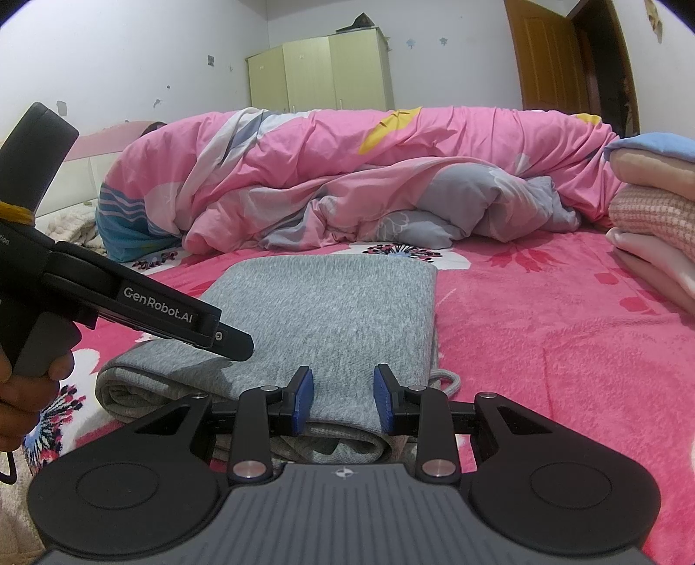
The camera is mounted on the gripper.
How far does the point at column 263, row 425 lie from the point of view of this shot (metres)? 0.072
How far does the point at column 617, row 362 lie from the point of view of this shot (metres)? 0.190
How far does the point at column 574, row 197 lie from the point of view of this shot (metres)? 0.556
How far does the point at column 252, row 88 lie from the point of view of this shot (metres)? 2.161
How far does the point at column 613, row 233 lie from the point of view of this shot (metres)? 0.406
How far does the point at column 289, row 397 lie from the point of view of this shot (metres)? 0.097
